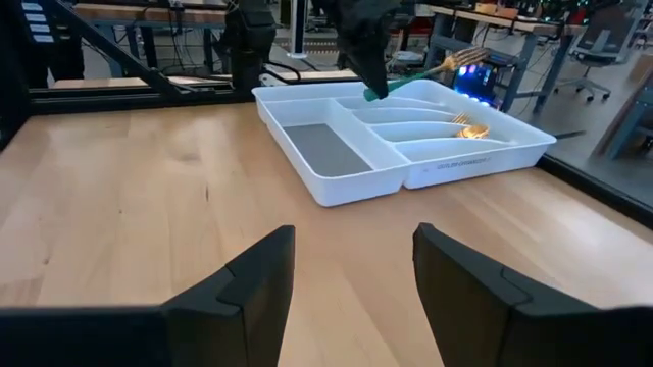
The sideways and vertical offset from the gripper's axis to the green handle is 5.3 centimeters to the right and 0.4 centimeters up.
